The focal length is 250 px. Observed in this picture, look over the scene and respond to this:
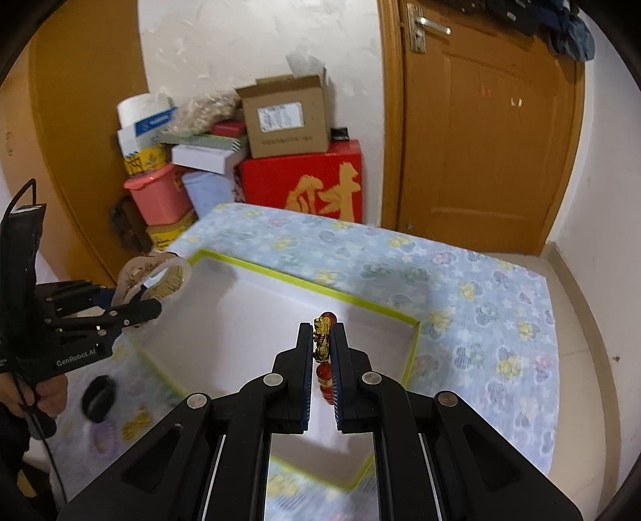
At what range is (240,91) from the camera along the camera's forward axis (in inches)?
21.41

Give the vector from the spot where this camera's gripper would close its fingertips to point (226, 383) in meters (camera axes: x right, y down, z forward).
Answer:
(-0.088, 0.071, 0.073)

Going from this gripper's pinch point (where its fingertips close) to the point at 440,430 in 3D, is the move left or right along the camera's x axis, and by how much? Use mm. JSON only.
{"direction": "right", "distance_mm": 35}

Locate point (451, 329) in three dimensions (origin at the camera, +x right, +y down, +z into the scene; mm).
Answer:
(135, 62, 221)

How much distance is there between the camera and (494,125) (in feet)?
1.976

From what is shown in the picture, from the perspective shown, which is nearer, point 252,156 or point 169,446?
point 169,446

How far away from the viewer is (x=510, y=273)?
26.2cm

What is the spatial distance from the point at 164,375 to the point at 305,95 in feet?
2.343

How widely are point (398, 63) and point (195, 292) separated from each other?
0.845 m

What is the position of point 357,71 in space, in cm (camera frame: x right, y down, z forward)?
(12.4, -64.8, 61.1)

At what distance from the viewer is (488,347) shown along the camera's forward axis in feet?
0.651

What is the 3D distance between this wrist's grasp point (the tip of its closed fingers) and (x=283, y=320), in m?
0.128

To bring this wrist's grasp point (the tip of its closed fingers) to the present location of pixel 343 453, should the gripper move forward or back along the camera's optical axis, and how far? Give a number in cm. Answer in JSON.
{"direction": "forward", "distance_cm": 2.1}

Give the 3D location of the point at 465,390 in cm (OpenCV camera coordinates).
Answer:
(13.1, 10.9, 17.4)

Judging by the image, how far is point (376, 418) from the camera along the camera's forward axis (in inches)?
2.52

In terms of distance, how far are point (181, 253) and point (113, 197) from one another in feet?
2.078

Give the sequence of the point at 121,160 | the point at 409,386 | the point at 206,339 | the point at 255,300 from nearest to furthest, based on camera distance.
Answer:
the point at 409,386 → the point at 206,339 → the point at 255,300 → the point at 121,160

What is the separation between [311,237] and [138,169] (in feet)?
2.463

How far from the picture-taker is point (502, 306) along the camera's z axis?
22.9cm

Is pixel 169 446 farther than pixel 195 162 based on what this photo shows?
No

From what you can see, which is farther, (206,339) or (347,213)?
(347,213)

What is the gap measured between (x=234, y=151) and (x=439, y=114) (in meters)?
0.677

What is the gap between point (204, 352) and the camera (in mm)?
227

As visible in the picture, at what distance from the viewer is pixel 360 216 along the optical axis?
836 mm

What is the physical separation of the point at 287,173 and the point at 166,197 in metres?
0.435

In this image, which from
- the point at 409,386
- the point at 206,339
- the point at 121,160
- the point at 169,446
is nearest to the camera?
the point at 169,446

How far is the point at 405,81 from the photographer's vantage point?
1.923ft
